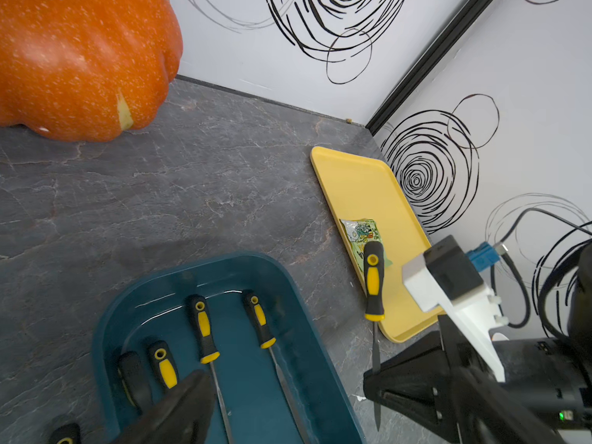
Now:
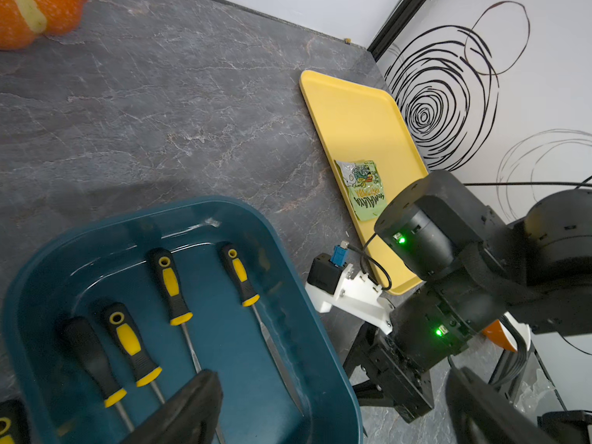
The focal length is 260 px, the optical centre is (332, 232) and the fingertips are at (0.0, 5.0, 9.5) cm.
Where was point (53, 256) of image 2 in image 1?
[127, 298]
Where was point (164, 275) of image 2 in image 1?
[199, 317]
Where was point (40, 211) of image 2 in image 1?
[106, 262]
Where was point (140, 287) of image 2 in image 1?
[180, 328]
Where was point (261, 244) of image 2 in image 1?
[279, 292]
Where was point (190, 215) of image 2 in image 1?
[223, 267]
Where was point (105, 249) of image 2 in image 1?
[155, 295]
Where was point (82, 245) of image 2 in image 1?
[146, 290]
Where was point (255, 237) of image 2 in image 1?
[274, 286]
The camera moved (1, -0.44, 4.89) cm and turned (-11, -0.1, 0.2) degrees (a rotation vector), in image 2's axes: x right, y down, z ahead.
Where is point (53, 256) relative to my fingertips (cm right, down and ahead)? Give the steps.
In image 1: (127, 298)
Lens distortion: small
Corrected for the turn = (127, 298) rotated by (11, 0.1, -0.2) degrees = (134, 247)
Disparity in x = 134 − 53 = 81 px
Pixels from centre = 134 − 332 = -198 px
Depth = (focal length × move right − pixels from centre × move ahead) / disparity = (260 × 1 − (-198) × 4.89) / 81 = (260 − (-968.22)) / 81 = 1228.22 / 81 = 15.2 cm
Right of the camera = (x − centre x) × depth / focal length = (53 − 332) × 15.2 / 260 = -16.3 cm
Down from the camera = (y − centre y) × depth / focal length = (256 − 232) × 15.2 / 260 = 1.4 cm
Offset = (right, down, depth) − fingertips = (-16.3, 1.4, 15.2) − (0.0, 5.0, 9.5) = (-16.3, -3.6, 5.7) cm
Between the fingers? no
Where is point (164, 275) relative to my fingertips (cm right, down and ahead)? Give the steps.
In image 1: (199, 317)
Lens distortion: small
Corrected for the turn = (199, 317) rotated by (11, 0.1, -0.2) degrees = (205, 265)
Disparity in x = 205 − 164 = 41 px
Pixels from centre = 205 − 332 = -127 px
Depth = (focal length × move right − pixels from centre × move ahead) / disparity = (260 × 1 − (-127) × 4.89) / 41 = (260 − (-621.03)) / 41 = 881.03 / 41 = 21.5 cm
Right of the camera ≈ -14.0 cm
Down from the camera ≈ 3.3 cm
Offset = (right, down, depth) − fingertips = (-14.0, 3.3, 21.5) − (0.0, 5.0, 9.5) = (-14.0, -1.7, 12.0) cm
Between the fingers? no
